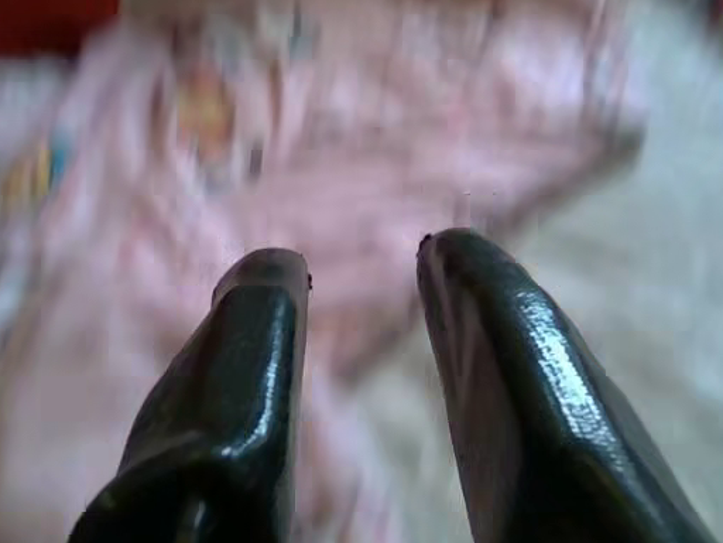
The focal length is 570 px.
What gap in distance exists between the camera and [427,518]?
1.113 feet

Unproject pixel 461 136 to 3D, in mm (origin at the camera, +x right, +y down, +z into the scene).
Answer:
(100, -137, 571)

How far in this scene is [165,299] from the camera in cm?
33.7

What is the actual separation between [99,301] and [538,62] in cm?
65.8

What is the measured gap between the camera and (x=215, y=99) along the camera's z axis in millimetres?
610

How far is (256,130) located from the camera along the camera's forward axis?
1.882 ft

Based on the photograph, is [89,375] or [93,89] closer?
[89,375]

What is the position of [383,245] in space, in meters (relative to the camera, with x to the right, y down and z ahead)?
(0.016, -0.020, 0.435)

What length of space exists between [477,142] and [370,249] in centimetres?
20.4

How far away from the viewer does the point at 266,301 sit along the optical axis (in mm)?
73

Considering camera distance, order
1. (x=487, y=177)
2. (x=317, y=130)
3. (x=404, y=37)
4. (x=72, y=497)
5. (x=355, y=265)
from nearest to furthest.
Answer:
(x=72, y=497) → (x=355, y=265) → (x=487, y=177) → (x=317, y=130) → (x=404, y=37)

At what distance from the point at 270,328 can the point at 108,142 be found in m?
0.508

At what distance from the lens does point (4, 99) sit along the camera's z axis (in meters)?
0.489

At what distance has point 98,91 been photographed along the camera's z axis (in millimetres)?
554

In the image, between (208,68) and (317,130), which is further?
(208,68)

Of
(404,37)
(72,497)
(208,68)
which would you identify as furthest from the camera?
(404,37)

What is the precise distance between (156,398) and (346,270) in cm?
35.5

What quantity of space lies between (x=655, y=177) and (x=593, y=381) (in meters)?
0.648

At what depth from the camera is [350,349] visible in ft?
1.307

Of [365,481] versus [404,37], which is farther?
[404,37]

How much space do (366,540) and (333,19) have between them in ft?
2.336

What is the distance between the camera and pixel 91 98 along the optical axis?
540mm

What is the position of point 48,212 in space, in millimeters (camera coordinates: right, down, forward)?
(-245, -46, 434)
